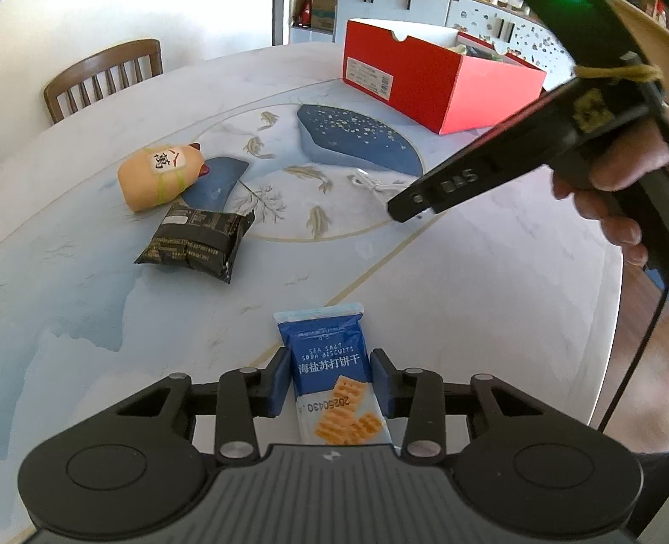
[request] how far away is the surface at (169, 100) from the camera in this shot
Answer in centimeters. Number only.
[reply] 38.2
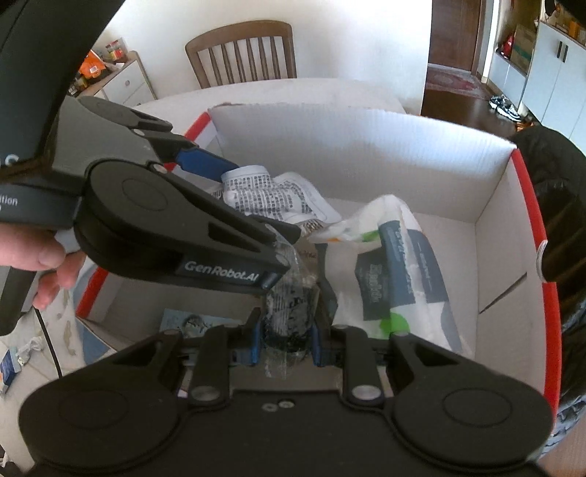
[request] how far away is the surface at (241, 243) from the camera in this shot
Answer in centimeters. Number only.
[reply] 10.2
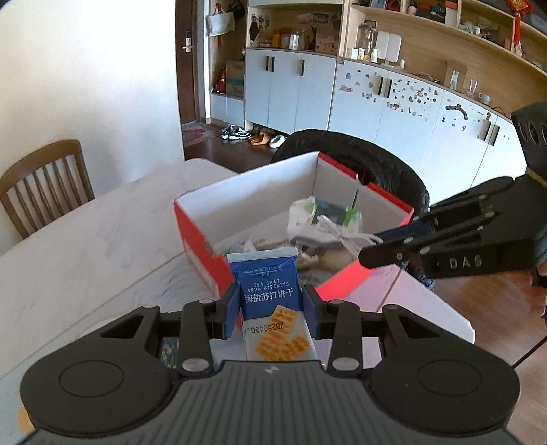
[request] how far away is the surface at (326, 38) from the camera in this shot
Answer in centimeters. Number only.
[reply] 167.1
